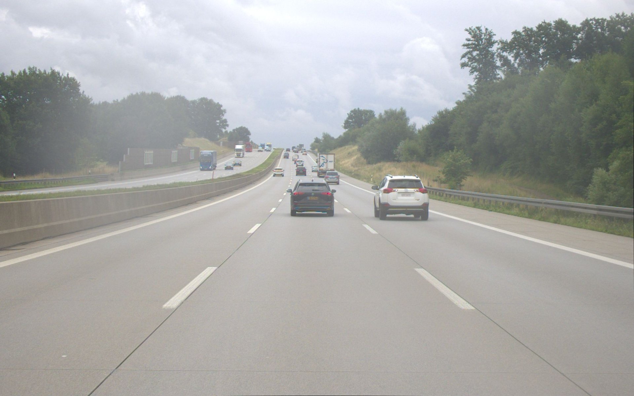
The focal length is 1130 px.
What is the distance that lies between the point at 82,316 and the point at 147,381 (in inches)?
163

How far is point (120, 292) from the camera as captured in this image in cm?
1507

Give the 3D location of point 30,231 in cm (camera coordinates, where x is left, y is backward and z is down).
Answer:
(648, -2578, 84)

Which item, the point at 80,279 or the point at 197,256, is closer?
the point at 80,279

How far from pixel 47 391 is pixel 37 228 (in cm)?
1906

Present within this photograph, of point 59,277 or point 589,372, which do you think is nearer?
point 589,372

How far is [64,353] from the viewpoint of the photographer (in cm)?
972

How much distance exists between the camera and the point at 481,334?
11272mm

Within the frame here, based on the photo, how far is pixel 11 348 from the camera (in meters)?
10.0

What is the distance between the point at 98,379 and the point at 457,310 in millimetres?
5671

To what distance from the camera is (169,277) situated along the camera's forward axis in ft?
56.9

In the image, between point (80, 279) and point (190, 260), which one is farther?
point (190, 260)

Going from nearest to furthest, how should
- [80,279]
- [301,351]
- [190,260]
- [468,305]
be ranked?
[301,351], [468,305], [80,279], [190,260]

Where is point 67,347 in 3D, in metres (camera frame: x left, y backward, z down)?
(2.20, -10.07, 1.36)

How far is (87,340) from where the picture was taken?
10612 mm

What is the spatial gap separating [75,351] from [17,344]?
747 millimetres

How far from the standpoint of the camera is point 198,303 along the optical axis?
13.5 meters

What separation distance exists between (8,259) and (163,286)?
19.2 feet

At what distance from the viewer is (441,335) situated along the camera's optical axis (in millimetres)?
11149

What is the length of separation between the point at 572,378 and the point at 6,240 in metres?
17.4

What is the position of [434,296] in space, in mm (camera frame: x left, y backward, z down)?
(-1574, -14877, 1336)

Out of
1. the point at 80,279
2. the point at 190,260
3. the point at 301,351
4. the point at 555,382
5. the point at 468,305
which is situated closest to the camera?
the point at 555,382

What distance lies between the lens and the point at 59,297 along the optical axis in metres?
14.3
